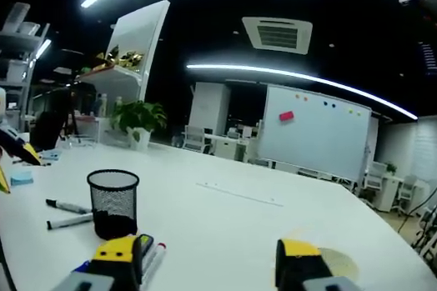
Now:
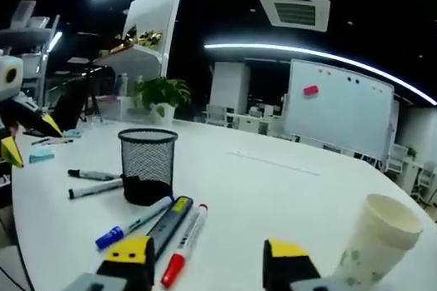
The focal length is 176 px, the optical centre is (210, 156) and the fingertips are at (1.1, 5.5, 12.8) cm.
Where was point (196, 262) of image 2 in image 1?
out of view
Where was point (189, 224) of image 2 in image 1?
[147, 263]
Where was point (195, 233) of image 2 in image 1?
[150, 272]
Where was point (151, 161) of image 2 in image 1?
[117, 201]
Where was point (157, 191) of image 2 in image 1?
[123, 227]
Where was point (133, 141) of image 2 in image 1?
[100, 187]
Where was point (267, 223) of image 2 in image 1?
[222, 261]
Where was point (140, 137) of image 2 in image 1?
[106, 183]
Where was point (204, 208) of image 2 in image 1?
[162, 247]
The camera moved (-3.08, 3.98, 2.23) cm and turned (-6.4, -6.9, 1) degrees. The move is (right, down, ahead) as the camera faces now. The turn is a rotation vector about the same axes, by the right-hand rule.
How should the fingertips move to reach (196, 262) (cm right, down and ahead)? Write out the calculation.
Same point in image 1: out of view, so can't triangulate
Depth: about 15.1 cm
Right of the camera: about -1.3 cm
Down from the camera: about 10.6 cm
Offset = (right, down, depth) - fingertips = (-1.3, 10.6, 15.1) - (1.1, 5.5, 12.8) = (-2.4, 5.1, 2.3) cm
If I closed now, would that point be between the fingertips? no
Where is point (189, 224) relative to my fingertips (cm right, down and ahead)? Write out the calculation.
Same point in image 1: (147, 263)
Lens distortion: too large to triangulate
Depth: about 19.4 cm
Right of the camera: about -2.4 cm
Down from the camera: about 8.0 cm
Offset = (right, down, depth) - fingertips = (-2.4, 8.0, 19.4) - (1.1, 5.5, 12.8) = (-3.5, 2.5, 6.6) cm
If I closed now, would that point be between the fingertips? no
